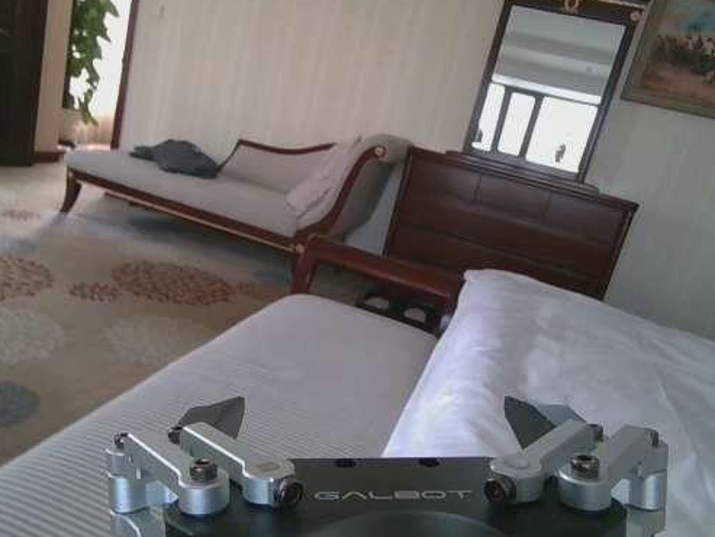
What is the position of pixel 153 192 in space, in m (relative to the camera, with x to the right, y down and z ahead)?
(-1.122, -0.417, 3.116)

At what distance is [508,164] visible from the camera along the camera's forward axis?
3.290m

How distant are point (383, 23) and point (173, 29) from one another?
1.391m

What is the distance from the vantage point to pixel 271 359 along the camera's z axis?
3.678 ft

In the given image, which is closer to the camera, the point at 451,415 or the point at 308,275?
the point at 451,415

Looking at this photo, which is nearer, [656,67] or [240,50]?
[656,67]

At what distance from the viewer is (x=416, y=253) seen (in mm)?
3079

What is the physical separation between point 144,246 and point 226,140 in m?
1.024

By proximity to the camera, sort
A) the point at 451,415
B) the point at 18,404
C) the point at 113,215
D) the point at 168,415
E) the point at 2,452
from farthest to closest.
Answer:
1. the point at 113,215
2. the point at 18,404
3. the point at 2,452
4. the point at 168,415
5. the point at 451,415

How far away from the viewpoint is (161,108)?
3806 millimetres

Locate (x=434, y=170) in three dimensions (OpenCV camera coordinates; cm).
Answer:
(39.8, -50.7, 298.5)

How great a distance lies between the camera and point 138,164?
3.216 metres

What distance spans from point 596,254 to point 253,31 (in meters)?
2.431

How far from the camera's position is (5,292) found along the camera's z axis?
209.8 centimetres

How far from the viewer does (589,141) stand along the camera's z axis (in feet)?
10.324

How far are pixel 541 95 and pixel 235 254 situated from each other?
194.2 cm

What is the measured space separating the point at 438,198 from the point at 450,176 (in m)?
0.126

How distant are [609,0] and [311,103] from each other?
5.681 ft

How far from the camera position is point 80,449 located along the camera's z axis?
2.381 ft

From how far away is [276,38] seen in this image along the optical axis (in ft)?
11.645

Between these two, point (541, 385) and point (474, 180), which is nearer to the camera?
point (541, 385)

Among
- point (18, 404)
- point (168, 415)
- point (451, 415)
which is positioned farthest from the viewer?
point (18, 404)

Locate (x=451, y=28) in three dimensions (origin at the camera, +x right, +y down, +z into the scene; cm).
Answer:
(53.7, -137.0, 328.6)
